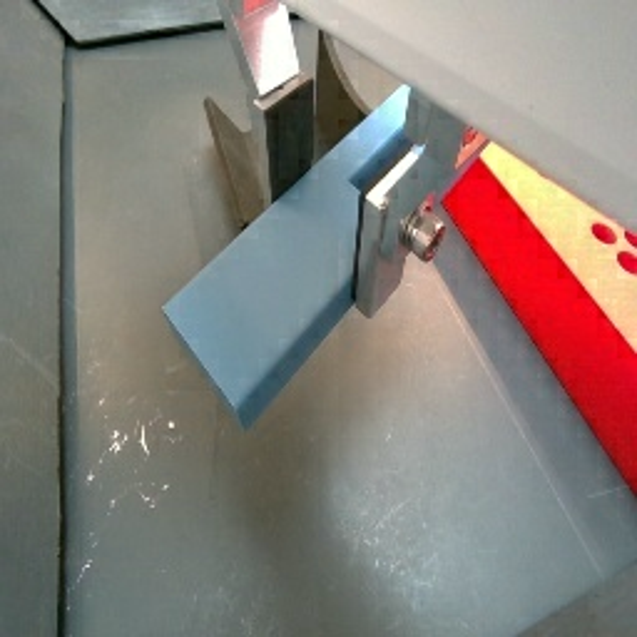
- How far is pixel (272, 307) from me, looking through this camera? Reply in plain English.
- Somewhere near 134 mm.
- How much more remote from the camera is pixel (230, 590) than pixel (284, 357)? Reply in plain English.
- by 58 mm
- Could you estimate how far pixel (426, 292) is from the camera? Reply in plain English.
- The depth is 277 mm.
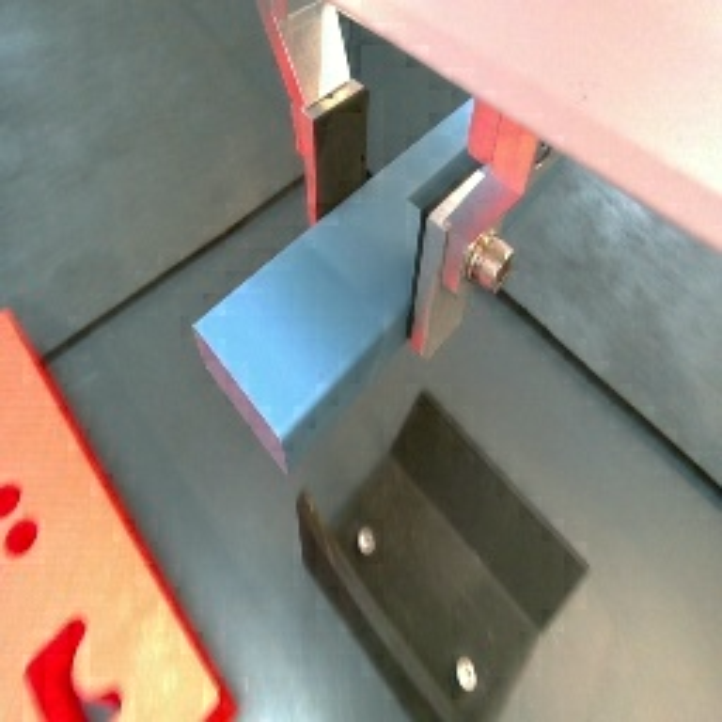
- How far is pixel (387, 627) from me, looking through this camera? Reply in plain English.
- Somewhere near 202 mm.
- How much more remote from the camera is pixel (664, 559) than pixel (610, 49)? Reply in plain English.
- by 226 mm
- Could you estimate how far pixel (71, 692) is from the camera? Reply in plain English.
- The depth is 209 mm.
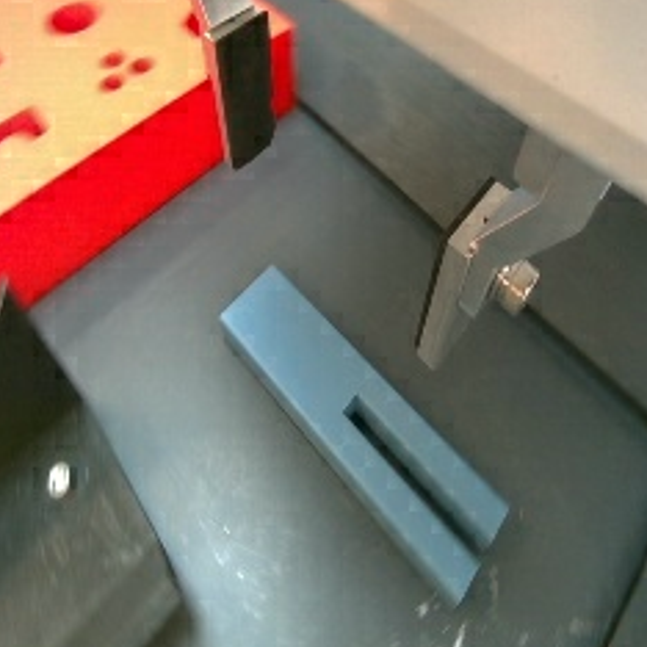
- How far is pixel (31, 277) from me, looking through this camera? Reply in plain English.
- Somewhere near 239 mm.
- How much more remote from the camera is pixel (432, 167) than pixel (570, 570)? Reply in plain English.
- by 79 mm
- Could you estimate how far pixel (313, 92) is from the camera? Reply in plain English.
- The depth is 319 mm.
